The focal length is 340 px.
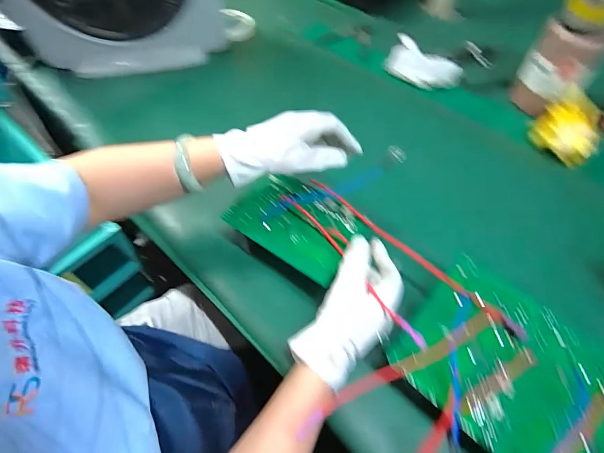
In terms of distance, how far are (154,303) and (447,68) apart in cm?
68.3

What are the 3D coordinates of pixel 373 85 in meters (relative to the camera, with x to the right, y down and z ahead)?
(0.144, -0.283, 0.675)

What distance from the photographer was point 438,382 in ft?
1.043

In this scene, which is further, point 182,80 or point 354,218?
point 182,80

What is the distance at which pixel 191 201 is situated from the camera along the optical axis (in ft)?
1.586

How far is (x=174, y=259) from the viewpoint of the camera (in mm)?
470

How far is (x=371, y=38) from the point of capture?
723 mm

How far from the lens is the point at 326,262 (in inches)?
15.32

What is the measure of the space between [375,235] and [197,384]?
1.005ft

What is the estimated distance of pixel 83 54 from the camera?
65.3cm

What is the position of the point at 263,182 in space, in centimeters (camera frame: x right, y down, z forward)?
(-5.3, -5.9, 45.8)

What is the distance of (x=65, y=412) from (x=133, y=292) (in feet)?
1.999

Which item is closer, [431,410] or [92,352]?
[92,352]

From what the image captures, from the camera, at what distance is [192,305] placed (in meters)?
0.514

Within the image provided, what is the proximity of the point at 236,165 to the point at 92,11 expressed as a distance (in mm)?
527

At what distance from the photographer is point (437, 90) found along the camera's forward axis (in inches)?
25.08

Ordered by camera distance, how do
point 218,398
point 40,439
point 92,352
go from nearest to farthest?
point 40,439 < point 92,352 < point 218,398

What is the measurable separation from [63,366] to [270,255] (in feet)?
0.825

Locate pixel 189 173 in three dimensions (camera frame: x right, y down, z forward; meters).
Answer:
(-0.127, -0.060, 0.379)

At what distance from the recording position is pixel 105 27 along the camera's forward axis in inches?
25.44

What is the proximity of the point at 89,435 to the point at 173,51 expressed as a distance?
2.235 ft

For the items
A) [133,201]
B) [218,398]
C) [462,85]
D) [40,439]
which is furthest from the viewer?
[462,85]

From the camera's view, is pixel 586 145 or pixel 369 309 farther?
pixel 586 145
